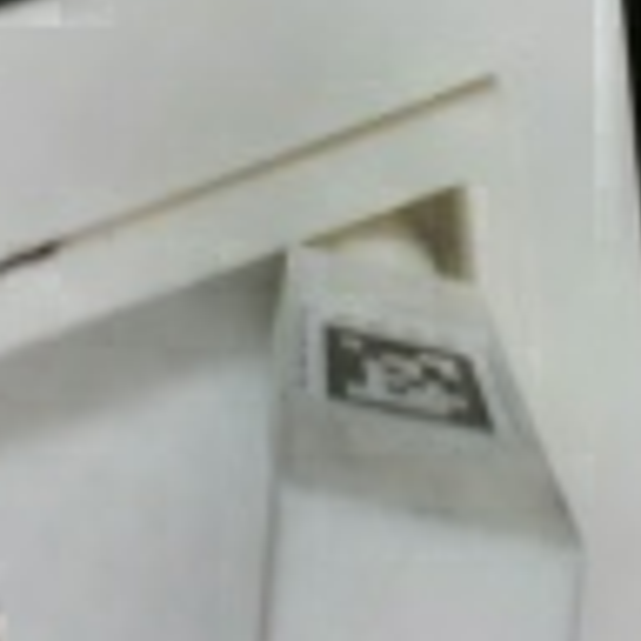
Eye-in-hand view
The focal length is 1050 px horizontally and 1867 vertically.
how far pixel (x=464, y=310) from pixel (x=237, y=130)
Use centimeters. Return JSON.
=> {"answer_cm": 3.8}
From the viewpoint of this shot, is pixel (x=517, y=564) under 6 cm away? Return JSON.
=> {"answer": false}
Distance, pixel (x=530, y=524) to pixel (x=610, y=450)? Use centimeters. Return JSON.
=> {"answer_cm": 6.9}
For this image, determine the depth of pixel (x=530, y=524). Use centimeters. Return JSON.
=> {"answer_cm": 10.3}
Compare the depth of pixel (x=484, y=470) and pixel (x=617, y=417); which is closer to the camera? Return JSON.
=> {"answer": "pixel (x=484, y=470)"}
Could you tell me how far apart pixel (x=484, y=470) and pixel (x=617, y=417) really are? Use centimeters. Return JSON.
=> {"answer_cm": 6.1}
